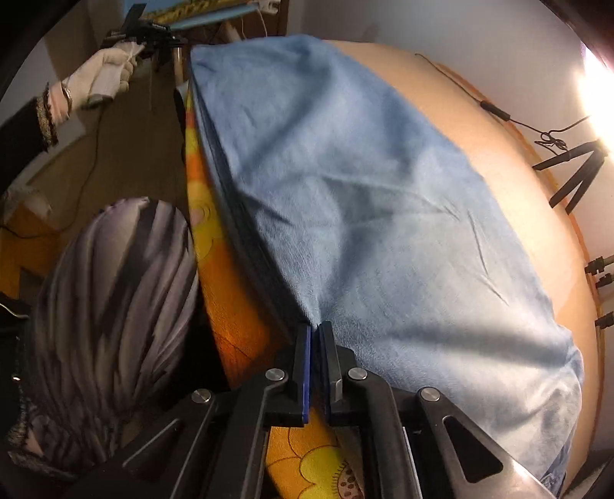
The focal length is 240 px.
The point at [302, 116] has a depth from the camera of 19 cm.
The point at [120, 368] sits 10 cm from the camera.
The camera depth at the point at [309, 315] is 12 cm.
The camera is separated from the point at [488, 341] by 13 cm.
Relative to the camera, the point at [312, 123] is deeper than the point at [460, 312] by 4 cm.
The point at [451, 118] appears at a camera distance of 25 cm.
